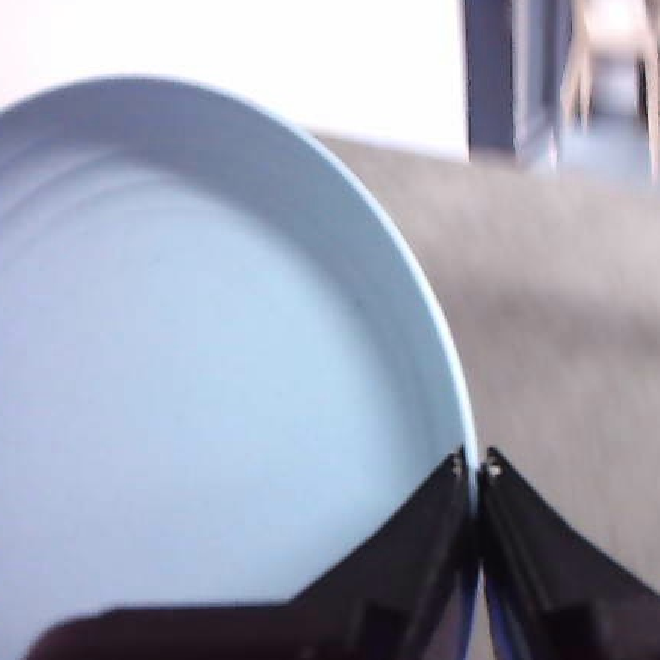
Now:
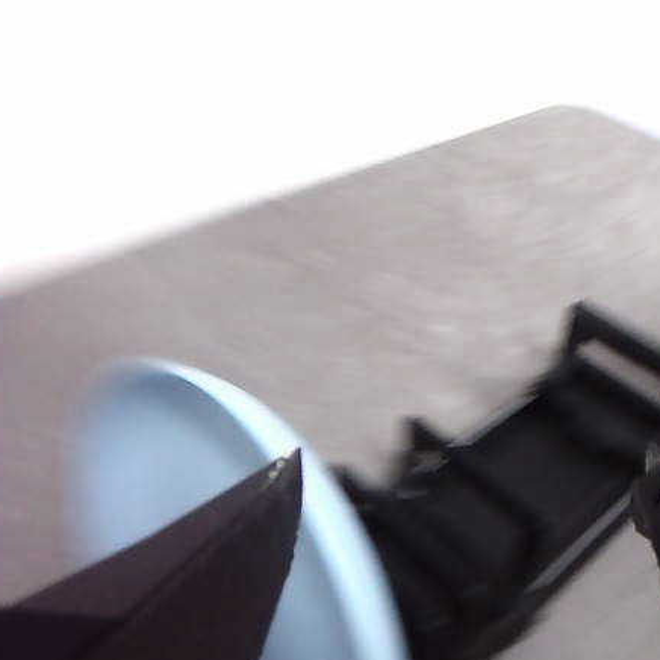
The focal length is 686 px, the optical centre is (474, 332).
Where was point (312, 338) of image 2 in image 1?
out of view
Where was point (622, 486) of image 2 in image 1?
hidden
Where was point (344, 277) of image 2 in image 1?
out of view
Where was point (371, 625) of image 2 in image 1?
out of view
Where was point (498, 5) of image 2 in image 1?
[138, 34]
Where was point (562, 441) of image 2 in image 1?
hidden
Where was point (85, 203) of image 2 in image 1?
out of view
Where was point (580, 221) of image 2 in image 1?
hidden
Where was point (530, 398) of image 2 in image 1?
hidden
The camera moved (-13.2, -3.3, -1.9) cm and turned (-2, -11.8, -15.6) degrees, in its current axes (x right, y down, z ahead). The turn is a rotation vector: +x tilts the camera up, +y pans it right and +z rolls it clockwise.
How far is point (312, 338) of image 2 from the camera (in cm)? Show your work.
In image 1: out of view, so can't triangulate
Depth ≈ 56.2 cm
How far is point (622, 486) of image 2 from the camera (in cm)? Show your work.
In image 1: hidden, so can't triangulate
Depth ≈ 45.6 cm
